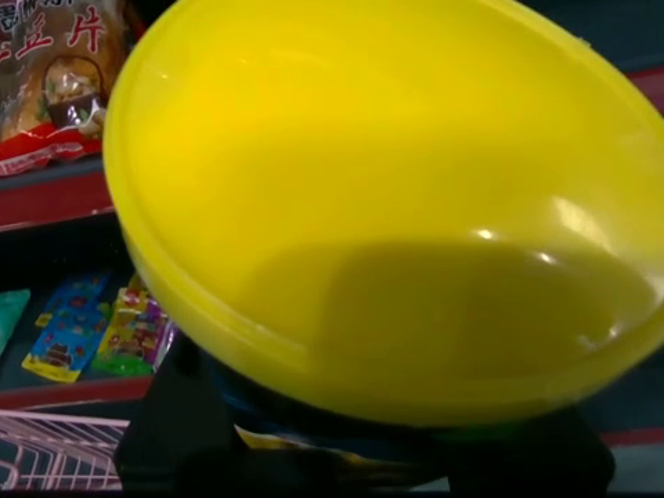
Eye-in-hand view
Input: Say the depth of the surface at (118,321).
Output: Roughly 76.6 centimeters
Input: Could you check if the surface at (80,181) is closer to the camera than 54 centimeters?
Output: Yep
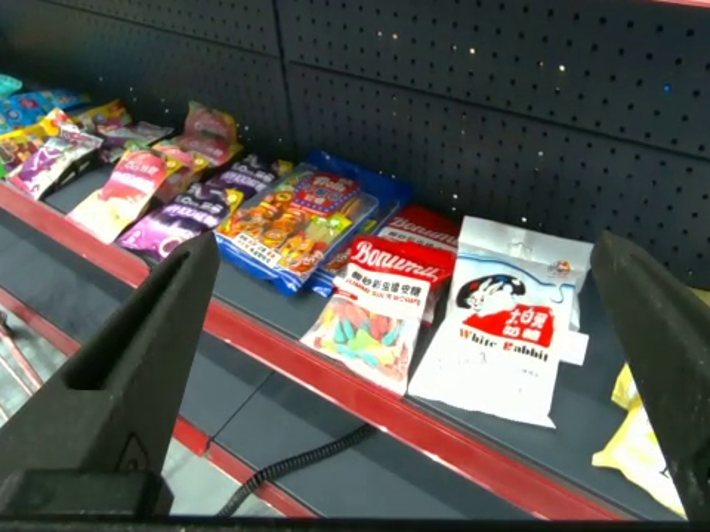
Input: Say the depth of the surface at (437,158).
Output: Roughly 65.3 centimeters
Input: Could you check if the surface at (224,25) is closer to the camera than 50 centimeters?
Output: Nope
